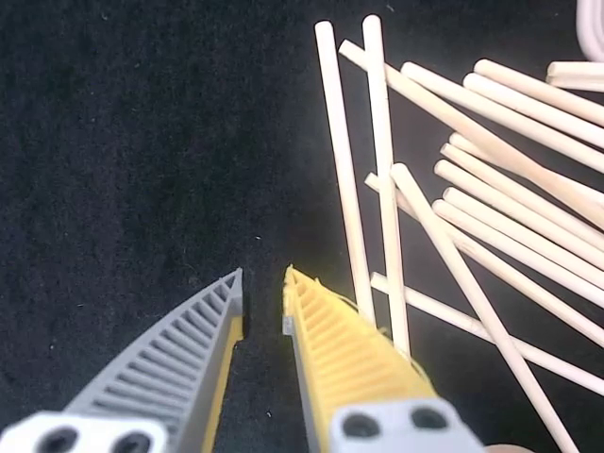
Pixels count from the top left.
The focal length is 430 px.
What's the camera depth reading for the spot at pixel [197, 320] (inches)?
About 4.2 in from the camera.
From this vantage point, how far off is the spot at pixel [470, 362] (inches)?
Estimated at 6.3 in.
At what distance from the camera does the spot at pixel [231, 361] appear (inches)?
6.4 in from the camera.
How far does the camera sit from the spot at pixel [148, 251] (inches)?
It's about 6.2 in away.
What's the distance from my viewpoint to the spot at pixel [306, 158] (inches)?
It's roughly 6.0 in from the lens.
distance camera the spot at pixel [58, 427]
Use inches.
Close to 2.7 in.
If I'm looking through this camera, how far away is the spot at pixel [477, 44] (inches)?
The spot at pixel [477, 44] sits about 5.8 in away.
